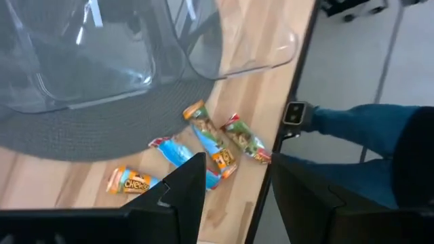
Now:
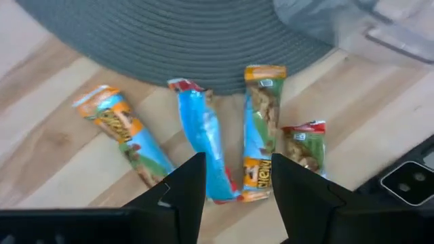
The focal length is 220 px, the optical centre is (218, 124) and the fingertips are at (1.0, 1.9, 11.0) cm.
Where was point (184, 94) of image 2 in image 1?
[161, 145]
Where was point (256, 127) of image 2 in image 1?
[207, 137]
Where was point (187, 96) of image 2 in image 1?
[163, 145]
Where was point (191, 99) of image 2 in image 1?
[166, 145]
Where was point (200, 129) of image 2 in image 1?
[181, 157]
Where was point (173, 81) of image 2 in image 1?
[151, 143]
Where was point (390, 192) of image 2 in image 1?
[290, 123]
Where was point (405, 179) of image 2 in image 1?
[291, 112]
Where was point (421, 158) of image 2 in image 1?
[294, 97]
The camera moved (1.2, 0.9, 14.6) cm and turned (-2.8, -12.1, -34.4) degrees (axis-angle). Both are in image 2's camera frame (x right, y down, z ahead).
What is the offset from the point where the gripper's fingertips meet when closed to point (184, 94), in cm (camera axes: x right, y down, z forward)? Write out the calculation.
Same point in image 1: (161, 145)
Lens distortion: small
Corrected for the turn = (161, 145) rotated by (2.8, 12.1, 34.4) degrees = (207, 113)
Disparity in x = 207 − 184 = 23 px
Pixels from centre = 207 − 218 = -11 px
Depth = (focal length × move right − pixels from centre × move ahead) ÷ disparity = (220 × 1.2 − (-11) × 14.6) ÷ 23 = (264 − (-160.6)) ÷ 23 = 424.6 ÷ 23 = 18.5 cm
Right of the camera = (x − centre x) × depth ÷ focal length = (184 − 218) × 18.5 ÷ 220 = -2.9 cm
Down from the camera = (y − centre y) × depth ÷ focal length = (94 − 124) × 18.5 ÷ 220 = -2.5 cm
From the fingertips = (right, down, depth) − fingertips = (-2.9, -2.5, 18.5) − (1.0, 1.9, 11.0) = (-3.9, -4.4, 7.5) cm
Between the fingers? no
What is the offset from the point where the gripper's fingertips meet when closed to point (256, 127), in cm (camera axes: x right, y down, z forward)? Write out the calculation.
Same point in image 1: (207, 137)
Lens distortion: small
Corrected for the turn = (207, 137) rotated by (2.8, 12.1, 34.4) degrees = (249, 132)
Disparity in x = 249 − 256 = -7 px, too small to triangulate
Depth ≈ 20.2 cm
Right of the camera = (x − centre x) × depth ÷ focal length = (256 − 218) × 20.2 ÷ 220 = 3.5 cm
Down from the camera = (y − centre y) × depth ÷ focal length = (127 − 124) × 20.2 ÷ 220 = 0.3 cm
From the fingertips = (right, down, depth) − fingertips = (3.5, 0.3, 20.2) − (1.0, 1.9, 11.0) = (2.5, -1.6, 9.2) cm
Between the fingers? no
